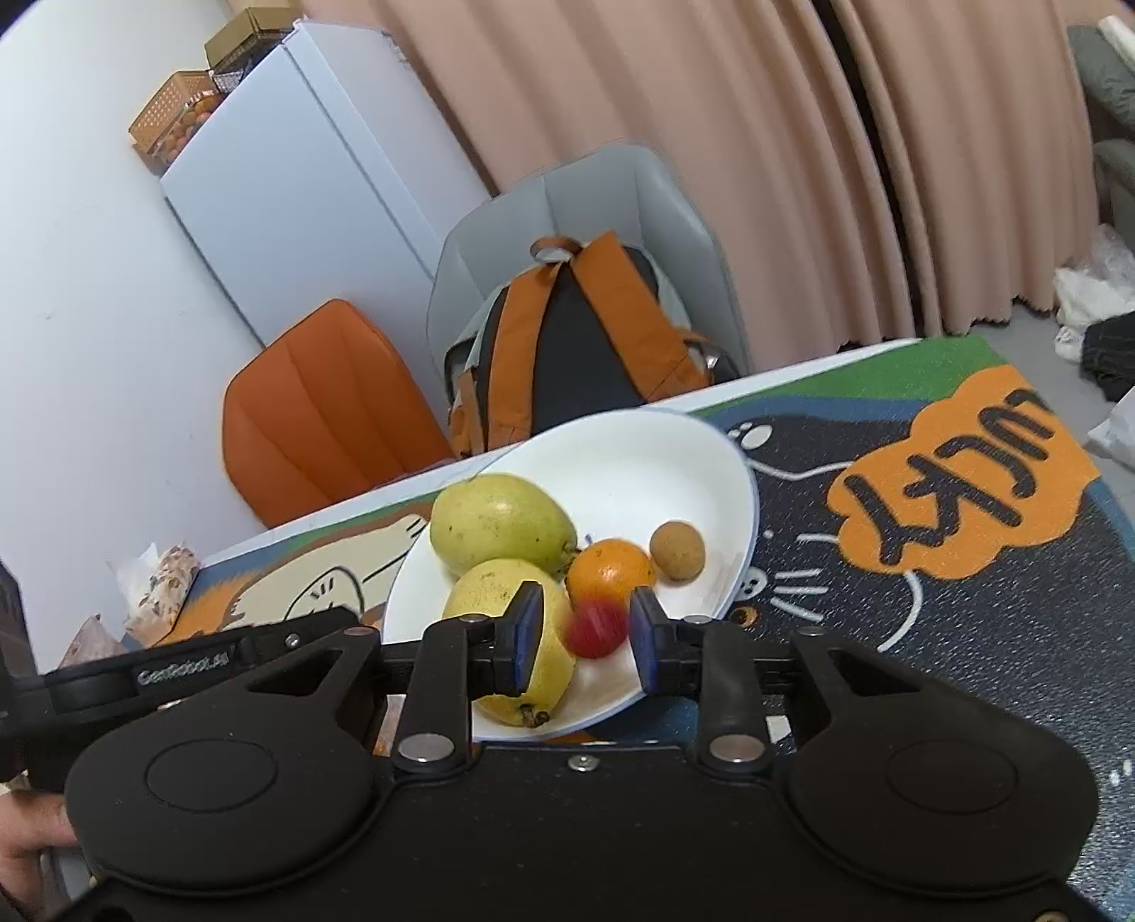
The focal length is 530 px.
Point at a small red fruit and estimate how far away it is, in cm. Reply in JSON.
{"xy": [596, 625], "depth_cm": 20.9}
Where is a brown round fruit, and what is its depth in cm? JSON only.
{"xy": [675, 542], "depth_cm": 23.4}
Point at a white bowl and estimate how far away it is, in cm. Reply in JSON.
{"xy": [624, 471], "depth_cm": 30.5}
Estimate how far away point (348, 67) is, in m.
0.746
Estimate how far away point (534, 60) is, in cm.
102.0
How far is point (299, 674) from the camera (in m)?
0.077
